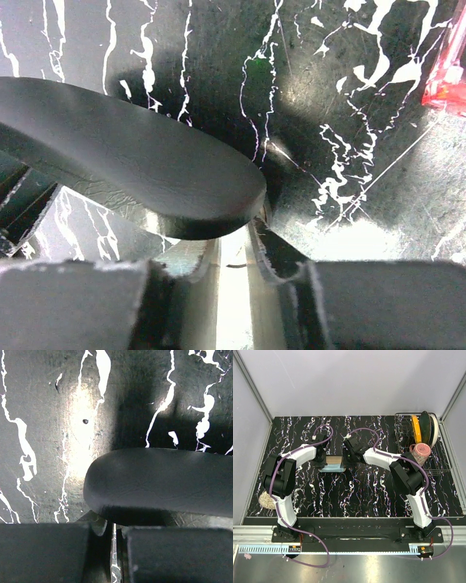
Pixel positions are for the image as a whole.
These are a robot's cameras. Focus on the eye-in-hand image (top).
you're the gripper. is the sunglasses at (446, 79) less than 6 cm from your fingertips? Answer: no
